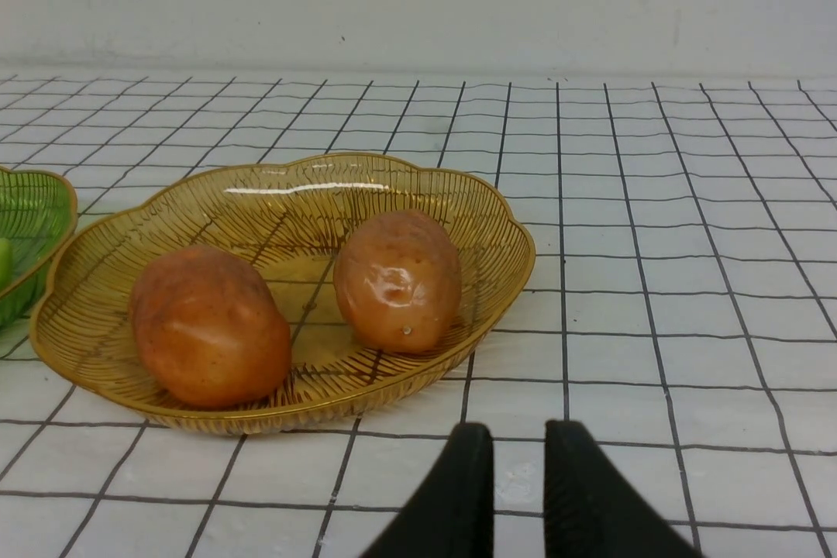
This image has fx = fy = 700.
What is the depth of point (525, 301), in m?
0.406
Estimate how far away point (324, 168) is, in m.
0.465
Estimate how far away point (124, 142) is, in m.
0.602
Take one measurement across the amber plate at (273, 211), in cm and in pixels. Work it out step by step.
Actual size ≈ 24.2 cm
Edge pixels: (30, 327), (533, 263)
Size in pixels = √((533 - 30)² + (327 - 263)²) = 507 px
